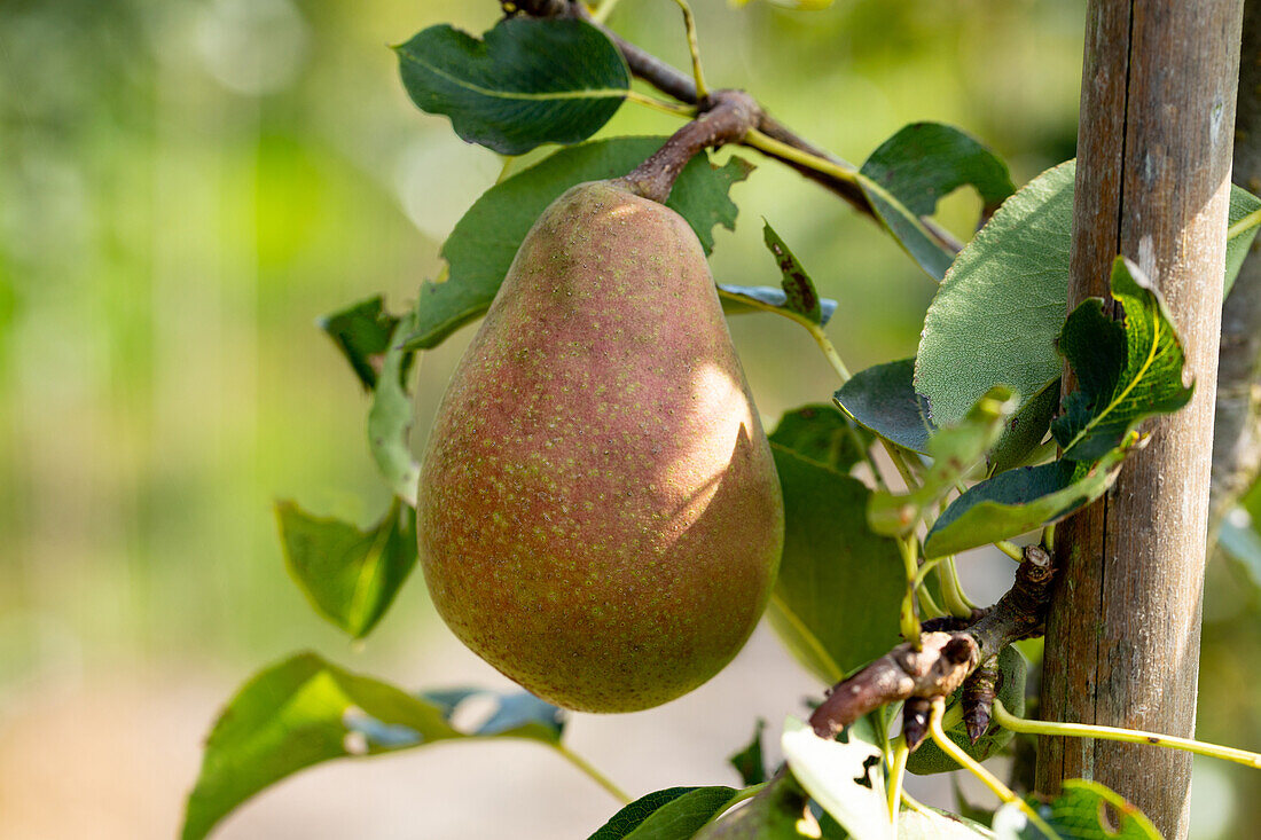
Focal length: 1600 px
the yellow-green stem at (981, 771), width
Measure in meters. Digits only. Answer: 0.002
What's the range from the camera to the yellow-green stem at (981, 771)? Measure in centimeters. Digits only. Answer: 25.1
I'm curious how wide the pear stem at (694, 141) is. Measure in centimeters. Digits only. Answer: 0.6
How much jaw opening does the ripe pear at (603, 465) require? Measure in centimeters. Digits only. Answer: 6.3
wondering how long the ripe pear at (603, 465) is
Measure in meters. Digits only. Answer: 0.095
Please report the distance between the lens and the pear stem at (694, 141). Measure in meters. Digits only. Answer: 0.330
